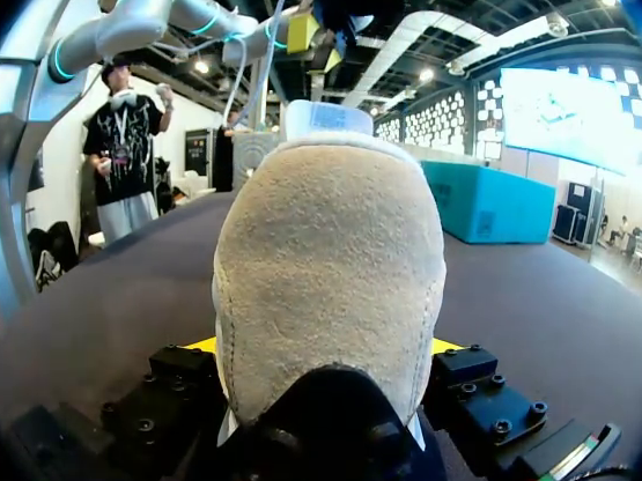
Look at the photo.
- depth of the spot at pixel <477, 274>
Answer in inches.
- 10.4 inches, roughly.
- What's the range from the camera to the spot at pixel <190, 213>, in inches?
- The depth is 21.1 inches.
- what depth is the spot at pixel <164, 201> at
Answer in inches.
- That's 107.3 inches.
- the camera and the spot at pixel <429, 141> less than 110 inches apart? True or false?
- False
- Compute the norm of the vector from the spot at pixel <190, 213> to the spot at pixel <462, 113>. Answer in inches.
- The distance is about 273.4 inches.
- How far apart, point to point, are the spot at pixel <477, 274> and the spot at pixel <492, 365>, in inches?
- It comes to 9.6 inches.
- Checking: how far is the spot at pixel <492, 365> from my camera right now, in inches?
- 2.4 inches or so.
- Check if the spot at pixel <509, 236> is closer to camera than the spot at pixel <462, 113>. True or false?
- True
